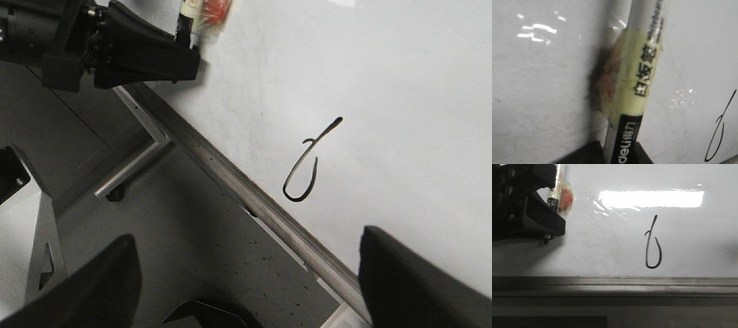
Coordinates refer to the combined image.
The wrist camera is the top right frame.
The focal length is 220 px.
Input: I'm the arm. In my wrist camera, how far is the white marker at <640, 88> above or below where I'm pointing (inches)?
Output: Up: 1.8 inches
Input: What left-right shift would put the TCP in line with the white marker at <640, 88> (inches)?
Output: Right: 0.4 inches
